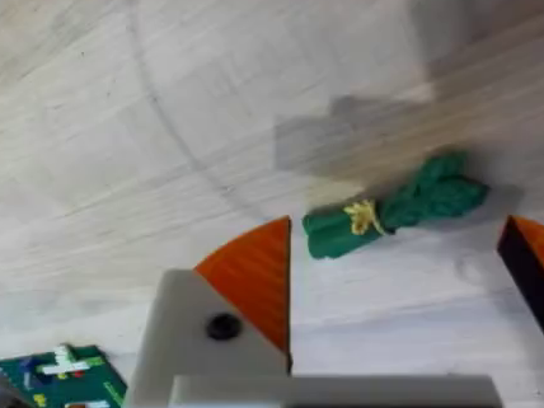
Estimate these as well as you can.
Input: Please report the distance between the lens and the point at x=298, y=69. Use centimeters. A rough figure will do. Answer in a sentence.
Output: The point at x=298, y=69 sits 24 centimeters from the camera.
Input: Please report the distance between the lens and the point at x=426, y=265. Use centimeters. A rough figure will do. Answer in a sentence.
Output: The point at x=426, y=265 sits 27 centimeters from the camera.
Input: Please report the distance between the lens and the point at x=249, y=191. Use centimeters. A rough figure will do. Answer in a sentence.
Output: The point at x=249, y=191 sits 29 centimeters from the camera.
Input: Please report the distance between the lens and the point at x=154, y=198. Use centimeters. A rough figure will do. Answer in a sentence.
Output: The point at x=154, y=198 sits 32 centimeters from the camera.
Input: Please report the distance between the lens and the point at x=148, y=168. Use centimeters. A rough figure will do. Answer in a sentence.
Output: The point at x=148, y=168 sits 31 centimeters from the camera.
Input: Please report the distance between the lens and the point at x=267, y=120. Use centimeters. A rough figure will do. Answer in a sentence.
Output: The point at x=267, y=120 sits 26 centimeters from the camera.
